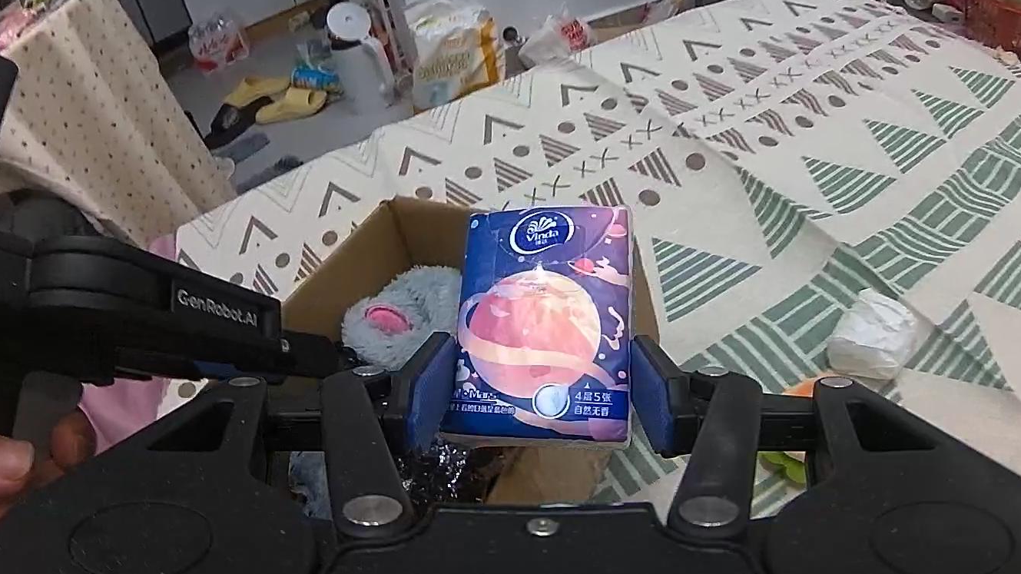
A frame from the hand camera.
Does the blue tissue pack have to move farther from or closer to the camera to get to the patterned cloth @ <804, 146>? farther
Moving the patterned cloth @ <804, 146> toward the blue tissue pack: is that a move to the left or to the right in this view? left
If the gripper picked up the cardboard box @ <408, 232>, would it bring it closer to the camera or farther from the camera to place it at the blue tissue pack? closer
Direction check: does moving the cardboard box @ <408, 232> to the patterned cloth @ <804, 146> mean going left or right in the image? right
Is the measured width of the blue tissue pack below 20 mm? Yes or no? no
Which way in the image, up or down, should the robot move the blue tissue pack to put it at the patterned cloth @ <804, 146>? up
